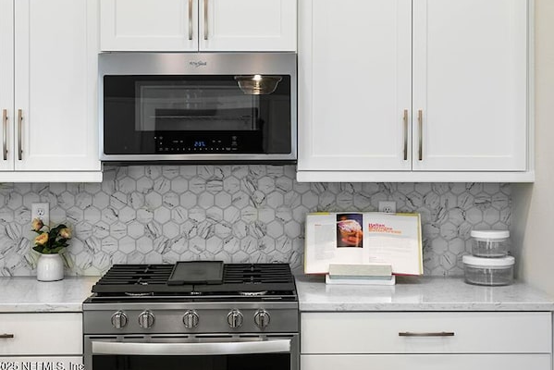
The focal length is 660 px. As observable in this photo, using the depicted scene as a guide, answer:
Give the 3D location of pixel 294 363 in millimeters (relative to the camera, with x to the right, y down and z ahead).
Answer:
(62, 633, 2323)

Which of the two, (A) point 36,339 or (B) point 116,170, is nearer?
(A) point 36,339

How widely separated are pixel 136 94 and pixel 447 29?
1.25 metres

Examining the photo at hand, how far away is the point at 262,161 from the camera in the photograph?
258cm

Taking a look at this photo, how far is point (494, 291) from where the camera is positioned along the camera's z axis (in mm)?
2556

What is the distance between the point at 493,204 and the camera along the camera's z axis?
295cm

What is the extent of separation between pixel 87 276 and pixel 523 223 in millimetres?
1904

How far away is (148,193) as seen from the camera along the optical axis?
9.62 feet

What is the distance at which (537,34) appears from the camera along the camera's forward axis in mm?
2598

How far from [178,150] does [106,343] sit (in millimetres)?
770

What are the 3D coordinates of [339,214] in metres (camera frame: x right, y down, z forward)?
(0.27, 0.13, 2.82)

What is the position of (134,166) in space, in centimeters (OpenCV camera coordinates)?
(-60, -8, 279)

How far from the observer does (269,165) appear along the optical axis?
107 inches

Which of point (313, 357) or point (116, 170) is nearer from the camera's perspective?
point (313, 357)

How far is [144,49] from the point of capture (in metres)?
2.57

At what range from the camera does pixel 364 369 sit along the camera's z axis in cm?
237

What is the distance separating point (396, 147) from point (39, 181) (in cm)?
142

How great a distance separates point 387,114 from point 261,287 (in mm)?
846

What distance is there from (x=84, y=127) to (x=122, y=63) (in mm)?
295

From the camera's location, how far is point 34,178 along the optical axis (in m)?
2.59
